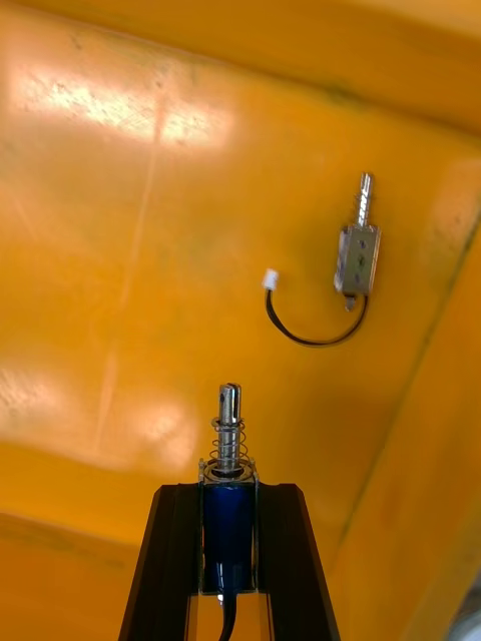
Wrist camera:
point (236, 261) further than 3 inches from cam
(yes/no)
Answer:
Yes
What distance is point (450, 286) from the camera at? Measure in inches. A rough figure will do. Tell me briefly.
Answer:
It's 7 inches away.
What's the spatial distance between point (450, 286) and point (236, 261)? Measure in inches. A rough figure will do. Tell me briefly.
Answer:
That's roughly 4 inches.
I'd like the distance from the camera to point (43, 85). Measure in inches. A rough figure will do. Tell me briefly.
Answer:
Point (43, 85) sits about 7 inches away.
